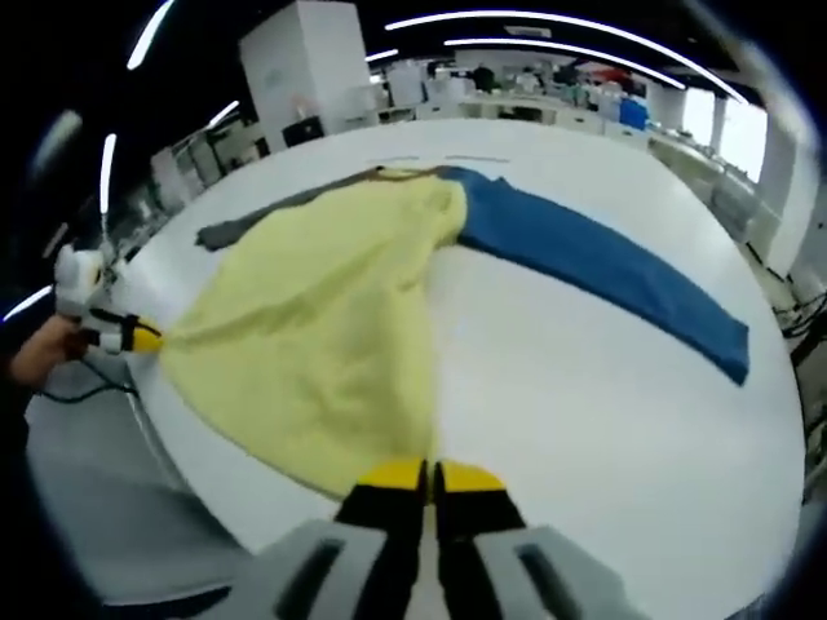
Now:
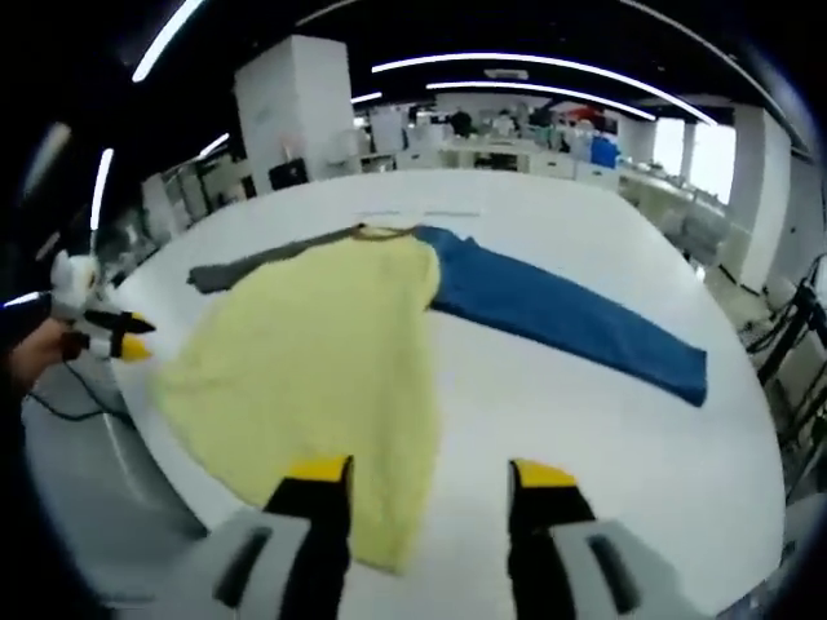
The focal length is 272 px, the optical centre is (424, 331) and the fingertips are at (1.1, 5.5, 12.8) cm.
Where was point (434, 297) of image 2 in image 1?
[460, 233]
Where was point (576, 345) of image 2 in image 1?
[614, 293]
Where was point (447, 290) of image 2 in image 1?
[474, 227]
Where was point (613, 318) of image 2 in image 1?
[653, 270]
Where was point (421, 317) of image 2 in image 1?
[446, 255]
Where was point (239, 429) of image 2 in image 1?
[241, 386]
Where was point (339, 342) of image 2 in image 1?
[352, 287]
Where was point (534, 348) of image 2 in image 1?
[566, 291]
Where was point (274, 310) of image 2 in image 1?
[282, 258]
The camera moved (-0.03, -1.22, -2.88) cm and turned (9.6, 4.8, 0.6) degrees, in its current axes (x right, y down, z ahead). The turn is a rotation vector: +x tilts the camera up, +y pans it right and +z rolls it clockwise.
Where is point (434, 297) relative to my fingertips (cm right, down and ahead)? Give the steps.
In image 1: (460, 233)
Lens distortion: too large to triangulate
Depth ~ 27.4 cm
Right of the camera = (x - centre x) * depth / focal length = (434 - 424) * 27.4 / 272 = 1.0 cm
Down from the camera = (y - centre y) * depth / focal length = (297 - 331) * 27.4 / 272 = -3.4 cm
Offset = (right, down, depth) - fingertips = (1.0, -3.4, 27.4) - (1.1, 5.5, 12.8) = (-0.1, -8.9, 14.6) cm
If I closed now, would that point be between the fingertips? no
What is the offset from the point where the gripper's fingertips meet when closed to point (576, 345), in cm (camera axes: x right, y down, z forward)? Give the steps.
In image 1: (614, 293)
Lens distortion: too large to triangulate
Depth ~ 21.0 cm
Right of the camera ~ 13.2 cm
Down from the camera ~ 1.2 cm
Offset = (right, down, depth) - fingertips = (13.2, 1.2, 21.0) - (1.1, 5.5, 12.8) = (12.1, -4.3, 8.2) cm
If I closed now, would that point be between the fingertips? no
